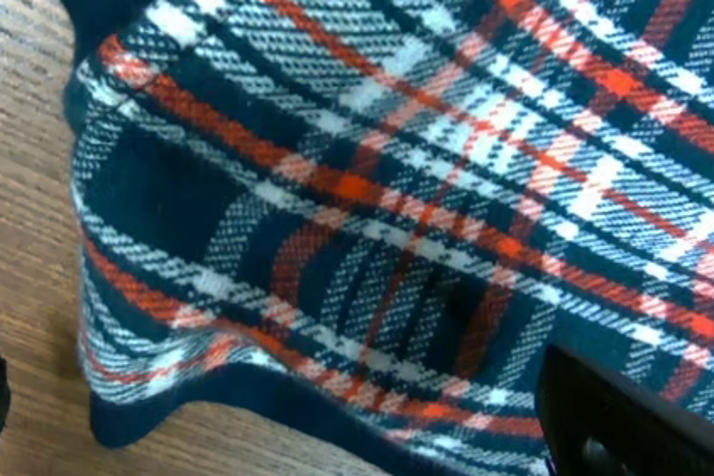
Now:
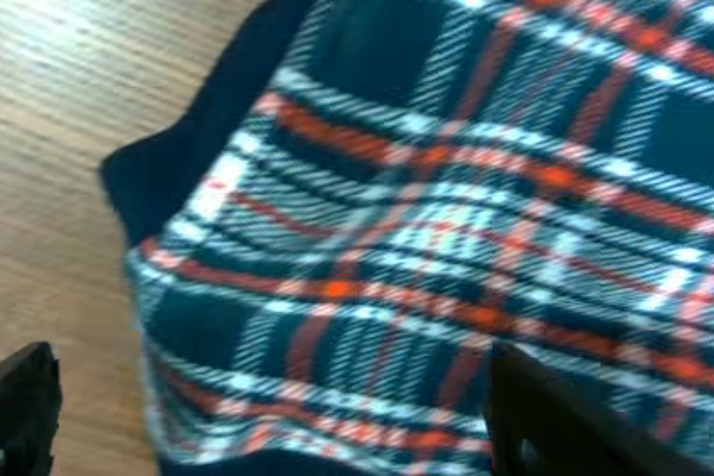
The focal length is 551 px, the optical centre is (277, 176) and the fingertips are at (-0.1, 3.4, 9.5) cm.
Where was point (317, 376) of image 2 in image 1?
[306, 306]
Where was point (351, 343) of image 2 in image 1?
[353, 269]
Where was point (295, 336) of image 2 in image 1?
[286, 246]
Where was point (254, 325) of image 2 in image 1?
[234, 216]
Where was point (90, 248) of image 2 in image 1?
[15, 107]
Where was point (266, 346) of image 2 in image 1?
[246, 250]
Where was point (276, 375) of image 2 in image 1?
[258, 285]
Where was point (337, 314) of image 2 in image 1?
[344, 226]
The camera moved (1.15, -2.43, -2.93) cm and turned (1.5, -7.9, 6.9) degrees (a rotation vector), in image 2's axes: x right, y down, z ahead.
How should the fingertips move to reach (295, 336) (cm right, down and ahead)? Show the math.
Match in image 1: (286, 246)
Lens distortion: small
Corrected for the turn = (286, 246) rotated by (-1.5, 7.9, -6.9) degrees = (372, 255)
Shift in y = 255 - 336 = -81 px
Pixels from centre = 255 - 176 = 79 px
Depth = (focal length · move down - pixels from centre · move ahead) / shift = (551 · (-2.43) - 79 · (-2.93)) / (-81) = (-1338.93 - (-231.47)) / (-81) = -1107.46 / (-81) = 13.7 cm
Right of the camera = (x - centre x) · depth / focal length = (295 - 277) · 13.7 / 551 = 0.4 cm
Down from the camera = (y - centre y) · depth / focal length = (336 - 176) · 13.7 / 551 = 4.0 cm
From the fingertips = (right, down, depth) - fingertips = (0.4, 4.0, 13.7) - (-0.1, 3.4, 9.5) = (0.5, 0.6, 4.2) cm
Is that point where the fingertips would close? no
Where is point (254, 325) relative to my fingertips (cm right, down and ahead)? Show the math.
Match in image 1: (234, 216)
Lens distortion: small
Corrected for the turn = (234, 216) rotated by (-1.5, 7.9, -6.9) degrees = (316, 231)
Shift in y = 231 - 325 = -94 px
Pixels from centre = 231 - 176 = 55 px
Depth = (focal length · move down - pixels from centre · move ahead) / shift = (551 · (-2.43) - 55 · (-2.93)) / (-94) = (-1338.93 - (-161.15)) / (-94) = -1177.78 / (-94) = 12.5 cm
Right of the camera = (x - centre x) · depth / focal length = (254 - 277) · 12.5 / 551 = -0.5 cm
Down from the camera = (y - centre y) · depth / focal length = (325 - 176) · 12.5 / 551 = 3.4 cm
From the fingertips = (right, down, depth) - fingertips = (-0.5, 3.4, 12.5) - (-0.1, 3.4, 9.5) = (-0.4, 0.0, 3.0) cm
Is that point where the fingertips would close? no
